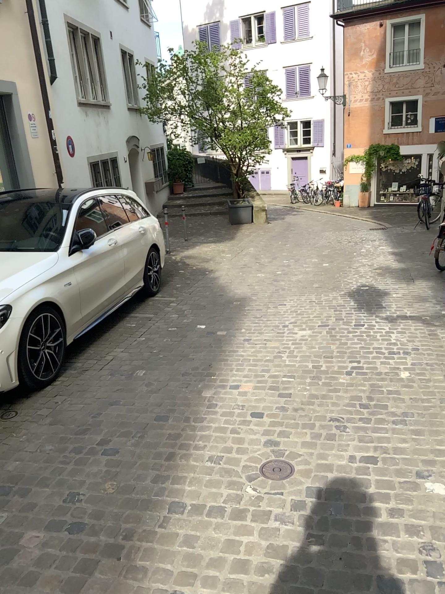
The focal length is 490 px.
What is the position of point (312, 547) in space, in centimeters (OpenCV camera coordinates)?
(38, 107, 206)

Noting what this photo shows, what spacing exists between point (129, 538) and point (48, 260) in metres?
2.91

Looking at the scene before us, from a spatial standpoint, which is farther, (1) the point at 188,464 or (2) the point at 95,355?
(2) the point at 95,355

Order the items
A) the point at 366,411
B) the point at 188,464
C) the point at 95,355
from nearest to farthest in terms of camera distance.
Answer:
1. the point at 188,464
2. the point at 366,411
3. the point at 95,355

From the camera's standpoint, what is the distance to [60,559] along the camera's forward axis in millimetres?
2102

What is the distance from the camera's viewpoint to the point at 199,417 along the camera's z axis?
322 cm

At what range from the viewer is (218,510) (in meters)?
2.33

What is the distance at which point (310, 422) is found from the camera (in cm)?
305

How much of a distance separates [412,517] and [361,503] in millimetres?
225

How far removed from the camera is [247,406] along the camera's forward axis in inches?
131

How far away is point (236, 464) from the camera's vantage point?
268cm

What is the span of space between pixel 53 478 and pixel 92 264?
8.01ft

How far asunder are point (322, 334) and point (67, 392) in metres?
2.28

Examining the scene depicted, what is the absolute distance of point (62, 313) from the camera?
4207 mm

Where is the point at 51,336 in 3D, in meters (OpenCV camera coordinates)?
(-1.39, 0.37, 4.02)

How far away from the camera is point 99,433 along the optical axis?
10.2 feet

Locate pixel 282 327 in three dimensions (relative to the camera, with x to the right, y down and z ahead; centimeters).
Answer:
(60, 36, 485)

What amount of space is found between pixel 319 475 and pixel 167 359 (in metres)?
2.05

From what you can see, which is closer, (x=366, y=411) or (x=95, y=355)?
(x=366, y=411)

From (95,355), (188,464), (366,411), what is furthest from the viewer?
(95,355)

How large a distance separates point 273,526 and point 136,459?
3.08 feet

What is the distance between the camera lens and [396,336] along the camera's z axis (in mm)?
4320
